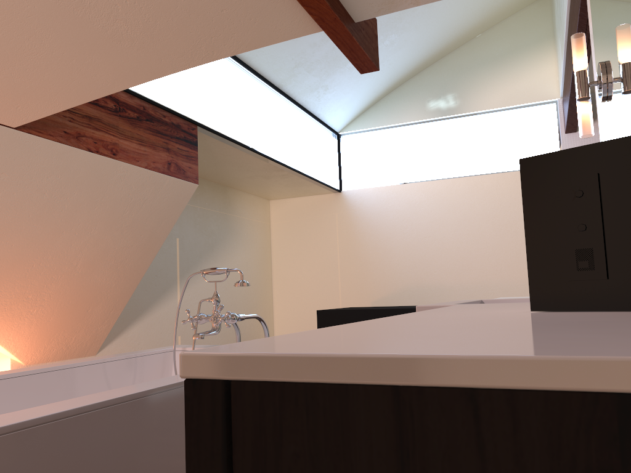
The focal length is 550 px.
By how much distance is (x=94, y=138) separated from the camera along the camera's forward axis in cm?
248

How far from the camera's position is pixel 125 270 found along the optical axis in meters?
3.14

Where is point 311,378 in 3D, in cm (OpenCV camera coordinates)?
(0, 5, 22)

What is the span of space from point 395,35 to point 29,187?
3271 millimetres

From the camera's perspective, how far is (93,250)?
283 centimetres

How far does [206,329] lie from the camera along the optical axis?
179 inches

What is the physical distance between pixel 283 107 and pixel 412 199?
1.52 m

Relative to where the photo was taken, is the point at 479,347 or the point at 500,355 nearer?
the point at 500,355

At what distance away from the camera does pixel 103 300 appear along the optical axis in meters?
3.15

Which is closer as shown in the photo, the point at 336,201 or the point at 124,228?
the point at 124,228

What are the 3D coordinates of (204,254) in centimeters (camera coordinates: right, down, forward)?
(-93, -4, 459)

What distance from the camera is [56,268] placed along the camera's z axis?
270cm

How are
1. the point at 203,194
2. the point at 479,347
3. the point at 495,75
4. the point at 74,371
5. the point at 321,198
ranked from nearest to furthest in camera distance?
the point at 479,347, the point at 74,371, the point at 203,194, the point at 495,75, the point at 321,198

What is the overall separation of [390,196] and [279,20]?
10.2 ft

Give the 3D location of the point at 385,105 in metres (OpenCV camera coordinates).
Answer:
(0.69, -1.51, 5.37)

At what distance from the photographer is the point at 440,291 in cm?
501

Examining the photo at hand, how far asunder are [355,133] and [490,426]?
546 centimetres

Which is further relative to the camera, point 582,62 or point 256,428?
point 582,62

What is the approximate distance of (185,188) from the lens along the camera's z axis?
312 cm

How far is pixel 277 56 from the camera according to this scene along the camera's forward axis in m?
3.99

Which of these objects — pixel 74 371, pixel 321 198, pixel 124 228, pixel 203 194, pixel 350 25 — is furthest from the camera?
pixel 321 198

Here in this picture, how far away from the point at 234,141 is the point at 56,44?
177 centimetres
